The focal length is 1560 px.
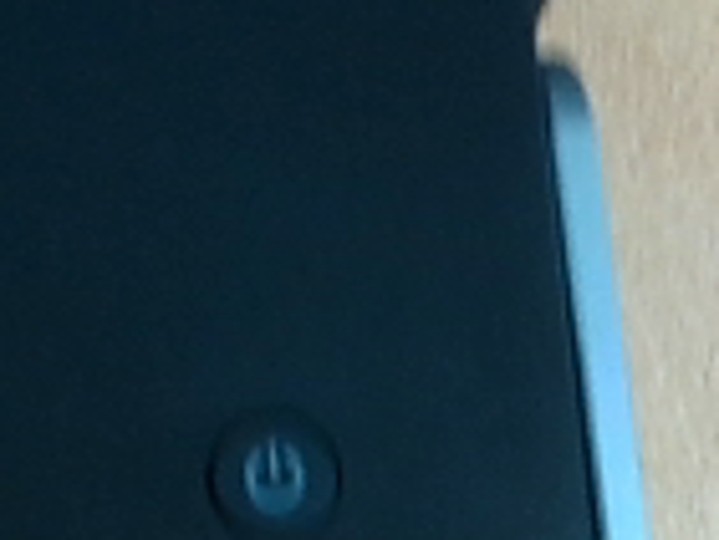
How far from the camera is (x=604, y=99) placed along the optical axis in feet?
1.690

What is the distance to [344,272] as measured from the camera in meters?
0.152

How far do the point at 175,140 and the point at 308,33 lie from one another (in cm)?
1.8

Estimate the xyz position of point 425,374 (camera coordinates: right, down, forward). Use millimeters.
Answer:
(6, 10, 149)

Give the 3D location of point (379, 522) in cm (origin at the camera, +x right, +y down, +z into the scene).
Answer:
(0.2, 2.3, 14.3)

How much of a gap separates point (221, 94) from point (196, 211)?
0.042 feet

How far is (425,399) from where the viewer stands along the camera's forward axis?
14.8cm

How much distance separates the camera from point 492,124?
0.525 feet

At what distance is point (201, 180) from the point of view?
15.3cm

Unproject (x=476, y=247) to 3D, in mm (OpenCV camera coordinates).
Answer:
(12, -2, 155)

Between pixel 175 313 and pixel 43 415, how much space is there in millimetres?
15

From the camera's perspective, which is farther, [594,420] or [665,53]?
[665,53]

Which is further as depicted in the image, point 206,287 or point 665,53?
point 665,53

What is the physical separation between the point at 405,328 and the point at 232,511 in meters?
0.025

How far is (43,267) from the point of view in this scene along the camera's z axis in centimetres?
14.8

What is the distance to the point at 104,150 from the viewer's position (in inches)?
6.01

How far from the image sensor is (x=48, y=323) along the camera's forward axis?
0.146 meters

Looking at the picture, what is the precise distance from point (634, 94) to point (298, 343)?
0.387 m

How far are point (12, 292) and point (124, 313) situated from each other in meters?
0.010

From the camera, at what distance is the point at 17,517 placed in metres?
0.139

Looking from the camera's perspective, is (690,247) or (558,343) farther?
(690,247)
